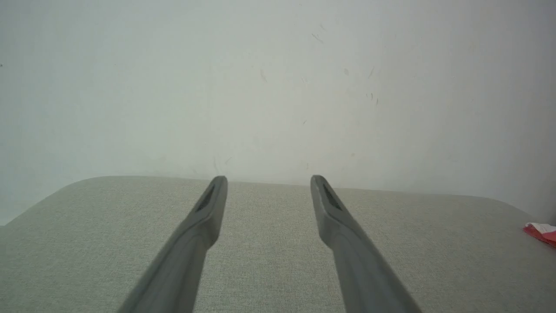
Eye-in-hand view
<question>From the camera's viewpoint, is the spot at 302,242 closer in than the spot at 181,300? (Y/N)</question>
<answer>N</answer>
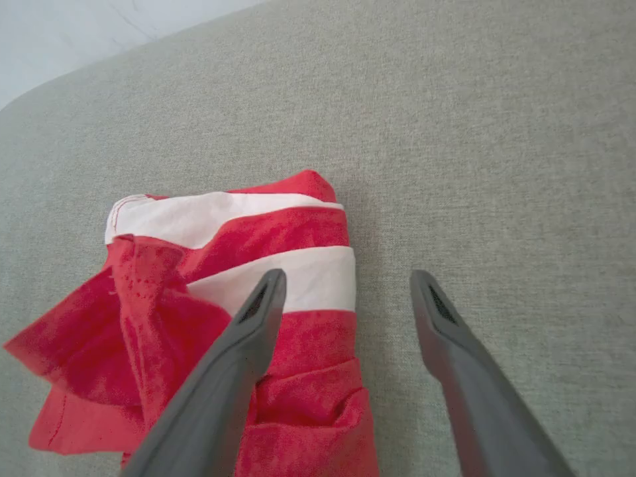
<question>From the camera's viewpoint, is the spot at 275,399 closer in than the spot at 1,272? (Y/N)</question>
<answer>Y</answer>
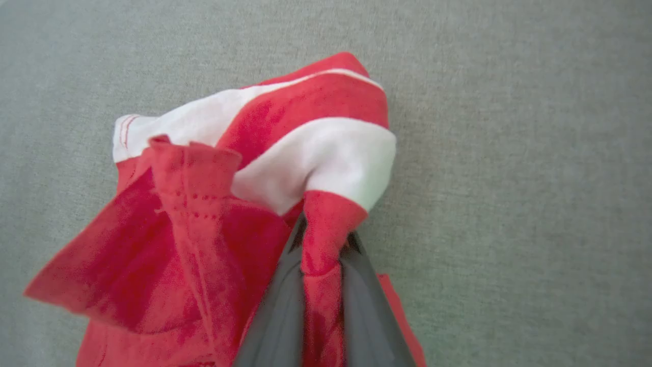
<question>From the camera's viewpoint, is the spot at 405,292 closer in than the spot at 85,93? (Y/N)</question>
<answer>Y</answer>
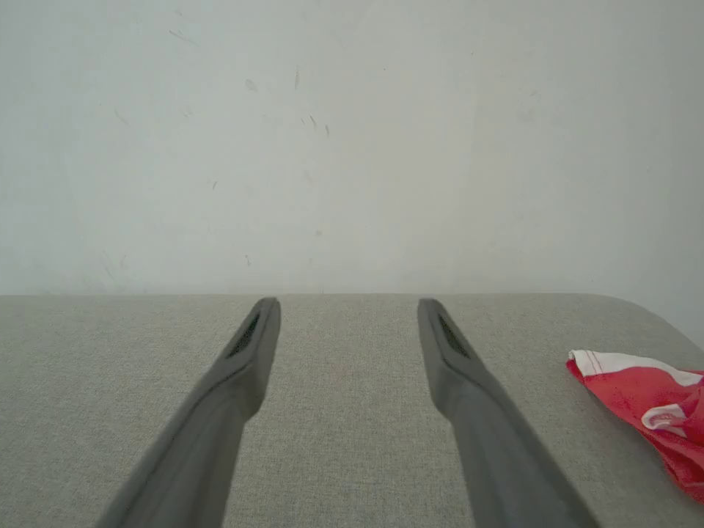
<question>From the camera's viewpoint, is the spot at 319,446 closer in than the spot at 100,160? (Y/N)</question>
<answer>Y</answer>
